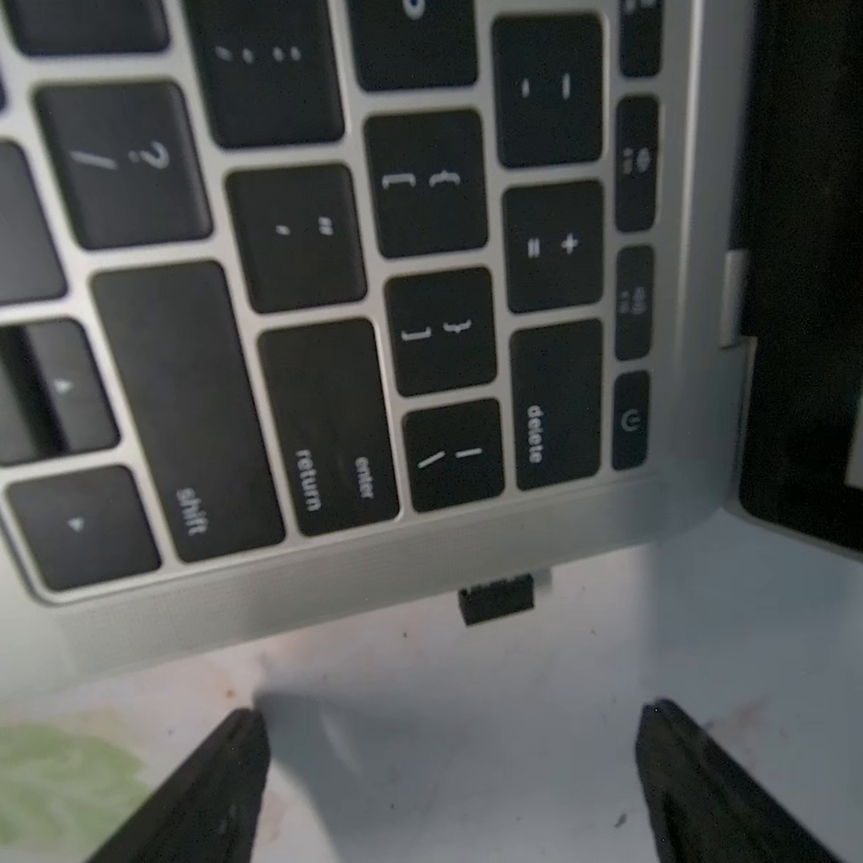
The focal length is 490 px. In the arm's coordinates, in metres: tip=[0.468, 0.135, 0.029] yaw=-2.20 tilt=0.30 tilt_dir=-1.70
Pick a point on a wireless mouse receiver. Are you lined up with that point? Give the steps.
Wireless mouse receiver: at (497, 594)
Where the gripper would land: (428, 678)
Error right in the picture ≈ 0.013 m
Error up in the picture ≈ 0.022 m
Picture right, in the arm's axes = (cos(yaw), sin(yaw)) = (cos(-2.20), sin(-2.20)) = (-0.589, -0.808)
Picture up, in the arm's axes = (-sin(yaw), cos(yaw)) = (0.808, -0.589)
Move = error right * picture right + error up * picture up = 0.013 * (-0.589, -0.808) + 0.022 * (0.808, -0.589) = (0.010, -0.023) m
Target = tip + move = (0.468, 0.135) + (0.010, -0.023) = (0.478, 0.112) m
Length of the move = sqrt(0.010^2 + (-0.023)^2) = 0.025 m
Lined up (within 0.02 m)? 0.025 >= 0.02, so no
